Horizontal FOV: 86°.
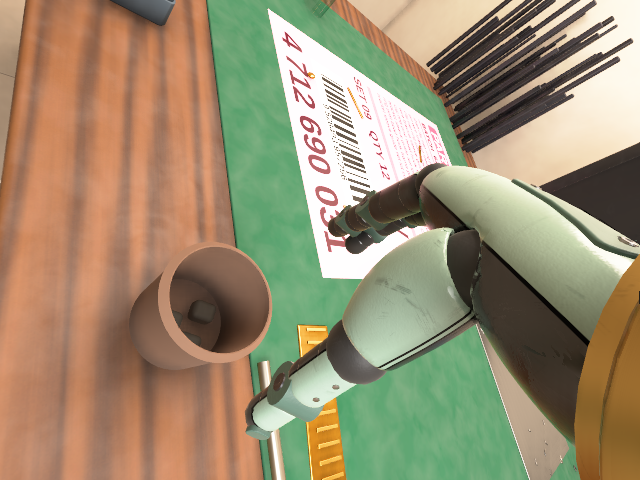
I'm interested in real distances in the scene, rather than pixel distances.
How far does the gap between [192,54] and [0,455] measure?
0.542 meters

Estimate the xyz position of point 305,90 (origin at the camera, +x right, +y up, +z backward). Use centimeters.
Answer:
(-3.1, 32.0, -72.8)

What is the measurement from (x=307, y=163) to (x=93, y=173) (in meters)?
0.352

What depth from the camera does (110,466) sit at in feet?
0.945

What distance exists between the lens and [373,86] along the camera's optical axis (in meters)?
1.003

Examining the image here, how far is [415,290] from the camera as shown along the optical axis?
7.6 cm

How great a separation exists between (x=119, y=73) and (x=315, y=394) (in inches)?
19.66

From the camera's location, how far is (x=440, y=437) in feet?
1.956

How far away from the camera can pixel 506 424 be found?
0.778 meters

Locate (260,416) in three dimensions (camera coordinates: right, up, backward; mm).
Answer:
(-19, -58, -111)

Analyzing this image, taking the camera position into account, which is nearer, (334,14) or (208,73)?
(208,73)

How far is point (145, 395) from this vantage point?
1.065ft

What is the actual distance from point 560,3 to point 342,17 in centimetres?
104.0

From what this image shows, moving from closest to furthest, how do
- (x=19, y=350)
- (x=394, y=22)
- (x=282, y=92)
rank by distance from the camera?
1. (x=19, y=350)
2. (x=282, y=92)
3. (x=394, y=22)

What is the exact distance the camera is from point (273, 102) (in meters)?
0.634

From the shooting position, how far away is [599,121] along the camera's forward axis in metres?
1.287

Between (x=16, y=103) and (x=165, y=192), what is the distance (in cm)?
16.0

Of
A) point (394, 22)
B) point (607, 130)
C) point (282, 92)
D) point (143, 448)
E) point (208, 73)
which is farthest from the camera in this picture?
point (394, 22)

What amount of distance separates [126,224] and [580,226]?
0.405m

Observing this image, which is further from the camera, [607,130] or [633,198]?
[607,130]

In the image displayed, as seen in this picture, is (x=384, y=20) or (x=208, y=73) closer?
(x=208, y=73)

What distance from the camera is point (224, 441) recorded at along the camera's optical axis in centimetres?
35.7

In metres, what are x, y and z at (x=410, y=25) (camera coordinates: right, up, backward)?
(0.519, 1.230, -1.954)
